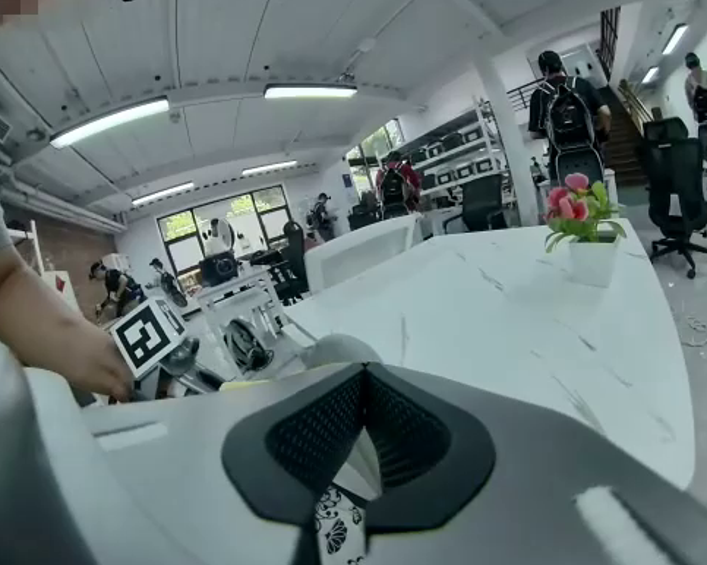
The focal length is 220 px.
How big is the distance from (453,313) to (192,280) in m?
6.036

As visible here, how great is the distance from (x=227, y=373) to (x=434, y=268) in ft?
6.943

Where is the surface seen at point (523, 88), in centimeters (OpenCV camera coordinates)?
(559.6, -626.3, 445.6)

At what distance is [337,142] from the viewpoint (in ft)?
14.425

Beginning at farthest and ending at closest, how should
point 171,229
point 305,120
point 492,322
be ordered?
point 171,229
point 305,120
point 492,322

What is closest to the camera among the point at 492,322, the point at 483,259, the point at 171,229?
the point at 492,322

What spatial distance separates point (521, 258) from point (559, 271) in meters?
0.119

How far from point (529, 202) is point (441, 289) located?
312.9 cm

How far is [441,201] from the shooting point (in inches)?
141.51

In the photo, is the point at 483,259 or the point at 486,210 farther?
the point at 486,210

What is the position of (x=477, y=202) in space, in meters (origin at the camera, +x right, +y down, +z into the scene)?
(1.258, -0.787, 1.950)

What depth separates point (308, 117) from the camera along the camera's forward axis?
3227 mm

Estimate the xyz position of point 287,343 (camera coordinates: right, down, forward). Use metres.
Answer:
(-0.652, 0.609, 2.164)

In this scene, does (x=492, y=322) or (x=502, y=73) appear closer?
(x=492, y=322)

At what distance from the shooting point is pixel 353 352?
0.783 ft

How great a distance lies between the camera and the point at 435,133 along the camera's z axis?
8.863 ft

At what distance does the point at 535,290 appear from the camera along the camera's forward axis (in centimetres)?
28.4

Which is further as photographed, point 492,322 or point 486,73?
point 486,73

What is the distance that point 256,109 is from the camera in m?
2.500

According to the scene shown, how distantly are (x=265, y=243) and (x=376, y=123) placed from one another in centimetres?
368.7

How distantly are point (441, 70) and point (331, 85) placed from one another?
1857 mm

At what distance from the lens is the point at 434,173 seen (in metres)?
3.093

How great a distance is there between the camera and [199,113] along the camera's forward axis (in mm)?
2083
